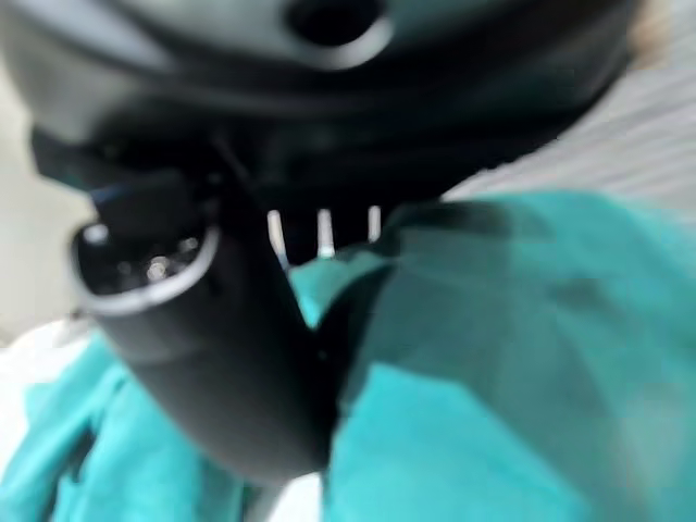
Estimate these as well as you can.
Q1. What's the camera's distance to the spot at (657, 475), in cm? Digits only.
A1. 6.6

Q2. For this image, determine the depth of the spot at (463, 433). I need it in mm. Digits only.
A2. 70

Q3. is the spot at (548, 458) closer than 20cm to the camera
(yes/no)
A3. Yes

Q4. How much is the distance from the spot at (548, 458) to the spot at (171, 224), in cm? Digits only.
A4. 8.4

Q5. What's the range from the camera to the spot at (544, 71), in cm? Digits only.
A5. 5.6

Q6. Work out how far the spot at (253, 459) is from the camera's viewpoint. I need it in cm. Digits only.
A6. 7.1

